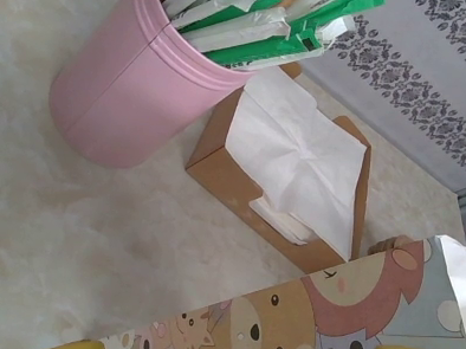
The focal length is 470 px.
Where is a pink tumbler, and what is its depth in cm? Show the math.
Pixel: (137, 84)
Edge pixels: (95, 35), (179, 130)
Apparent size = √((179 − 95)² + (130 − 35)²) = 127 px
Physical size ≈ 9.3 cm
Depth = focal length × physical size ÷ apparent size = 470 × 9.3 ÷ 127 = 34.4 cm
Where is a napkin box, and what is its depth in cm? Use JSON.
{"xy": [211, 167], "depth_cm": 44.7}
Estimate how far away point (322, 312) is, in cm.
17.8
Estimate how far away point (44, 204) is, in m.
0.352
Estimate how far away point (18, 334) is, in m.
0.307
